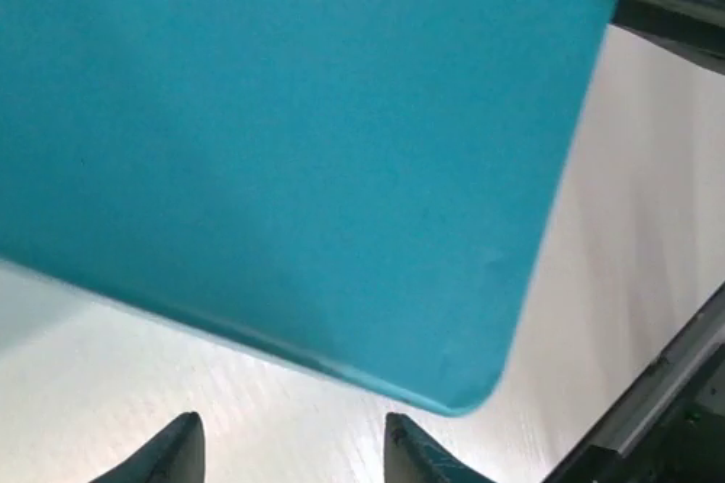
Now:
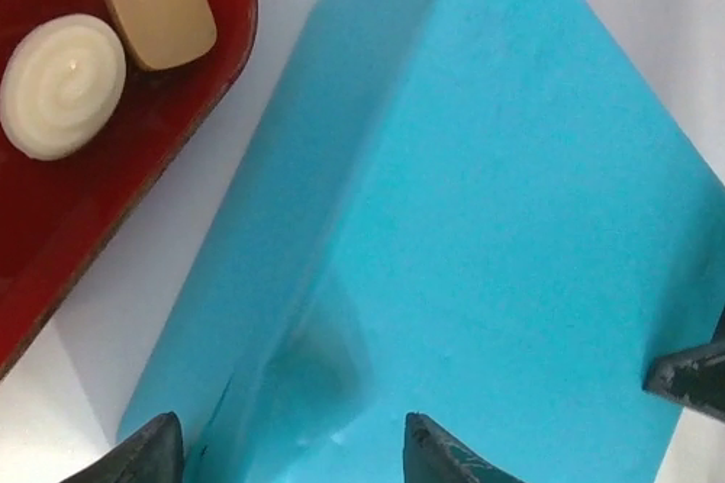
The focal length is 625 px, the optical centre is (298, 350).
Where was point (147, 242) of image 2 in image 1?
out of view
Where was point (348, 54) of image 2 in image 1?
out of view
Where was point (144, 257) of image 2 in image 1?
out of view
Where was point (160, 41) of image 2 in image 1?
out of view
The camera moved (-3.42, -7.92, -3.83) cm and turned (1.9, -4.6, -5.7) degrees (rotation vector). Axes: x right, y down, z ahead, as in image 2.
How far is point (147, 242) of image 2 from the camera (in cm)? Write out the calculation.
Match in image 1: out of view, so can't triangulate
Depth ≈ 18.2 cm
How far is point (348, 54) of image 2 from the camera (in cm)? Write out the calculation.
Match in image 1: out of view, so can't triangulate
Depth ≈ 16.7 cm
